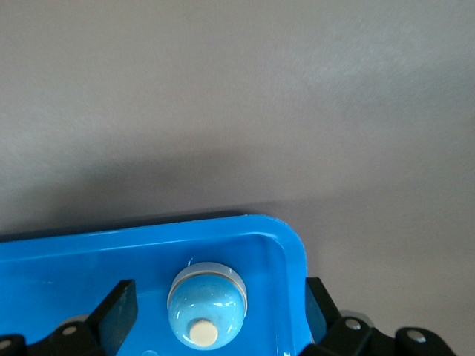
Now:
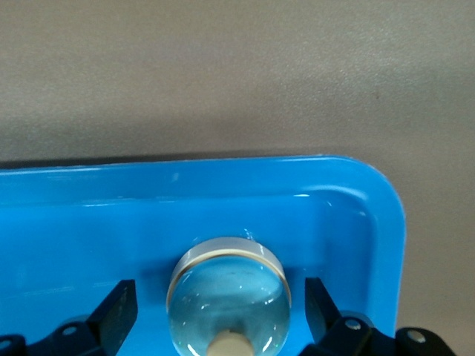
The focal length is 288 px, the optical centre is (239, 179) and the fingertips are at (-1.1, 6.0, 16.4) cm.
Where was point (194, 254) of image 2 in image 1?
[185, 273]
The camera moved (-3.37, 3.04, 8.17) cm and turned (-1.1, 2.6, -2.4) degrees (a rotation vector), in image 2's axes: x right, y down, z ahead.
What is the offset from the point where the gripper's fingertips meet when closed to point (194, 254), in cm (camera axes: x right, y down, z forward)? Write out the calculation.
Same point in image 1: (185, 273)
Lens distortion: small
Without the rotation = (185, 273) rotated by (1.1, -2.6, 2.4) degrees = (168, 265)
Disparity in x = 168 - 194 = -26 px
Pixels from centre = 168 - 239 = -71 px
Depth = (focal length · move right - pixels from centre · move ahead) / disparity = (288 · (-3.37) - (-71) · 8.17) / (-26) = (-970.56 - (-580.07)) / (-26) = -390.49 / (-26) = 15.0 cm
Right of the camera = (x - centre x) · depth / focal length = (194 - 239) · 15.0 / 288 = -2.3 cm
Down from the camera = (y - centre y) · depth / focal length = (254 - 179) · 15.0 / 288 = 3.9 cm
Offset = (right, down, depth) - fingertips = (-2.3, 3.9, 15.0) - (-1.1, 6.0, 16.4) = (-1.2, -2.1, -1.4) cm
Between the fingers? no
